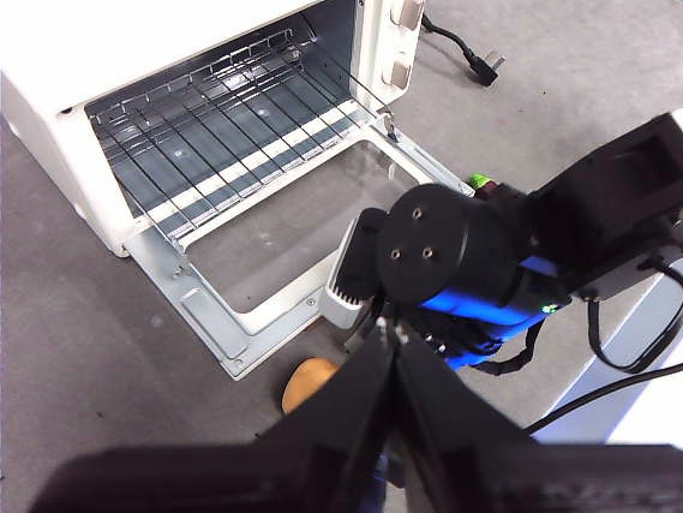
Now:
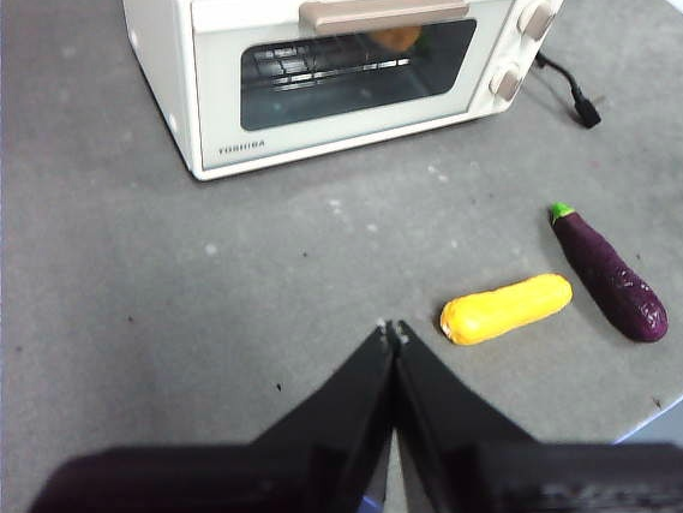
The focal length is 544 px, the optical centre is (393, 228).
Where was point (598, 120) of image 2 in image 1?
[494, 76]
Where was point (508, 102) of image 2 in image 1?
[404, 89]
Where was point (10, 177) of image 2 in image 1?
out of view
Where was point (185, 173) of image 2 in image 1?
[108, 251]
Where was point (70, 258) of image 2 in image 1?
[23, 373]
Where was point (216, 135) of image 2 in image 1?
[126, 215]
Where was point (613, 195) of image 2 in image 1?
[524, 148]
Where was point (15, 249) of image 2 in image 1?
out of view
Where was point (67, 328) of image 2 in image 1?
[43, 442]
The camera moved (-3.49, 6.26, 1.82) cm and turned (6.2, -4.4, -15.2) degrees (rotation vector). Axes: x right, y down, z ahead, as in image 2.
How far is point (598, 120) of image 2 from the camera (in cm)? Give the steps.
Same point in image 1: (494, 76)
Lens distortion: small
Without the rotation = (494, 76) rotated by (-6.2, 4.4, 15.2) degrees = (564, 172)
Parallax in y = 172 − 120 = 52 px
Pixels from centre = 172 − 228 = -56 px
Depth = (focal length × move down − pixels from centre × move ahead) ÷ parallax = (544 × 6.26 − (-56) × 1.82) ÷ 52 = (3405.44 − (-101.92)) ÷ 52 = 3507.36 ÷ 52 = 67.4 cm
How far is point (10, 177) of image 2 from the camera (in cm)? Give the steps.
Same point in image 1: out of view, so can't triangulate
Estimated depth ≈ 46.9 cm
